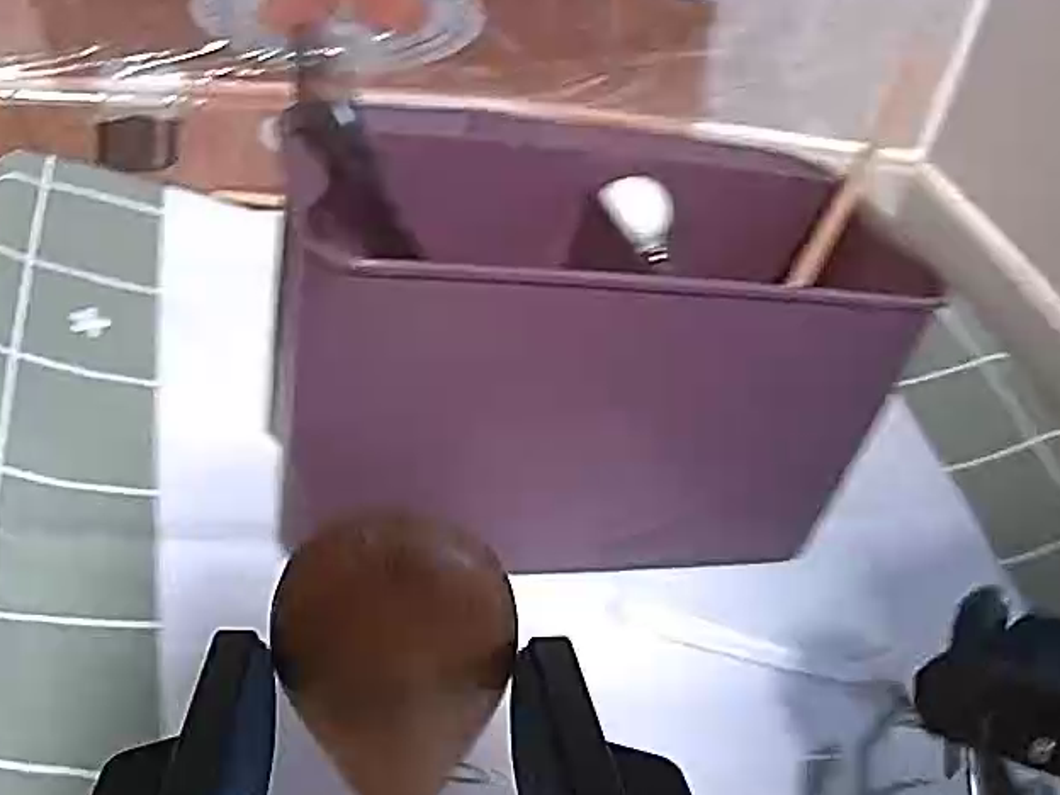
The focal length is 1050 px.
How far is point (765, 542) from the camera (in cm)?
32.3
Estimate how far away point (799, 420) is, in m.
0.288
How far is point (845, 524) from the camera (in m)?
0.352
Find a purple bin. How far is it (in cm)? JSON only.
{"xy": [529, 393], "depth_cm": 26.5}
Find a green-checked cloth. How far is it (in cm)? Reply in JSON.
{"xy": [9, 607], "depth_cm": 26.6}
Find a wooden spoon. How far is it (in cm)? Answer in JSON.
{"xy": [386, 615], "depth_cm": 12.1}
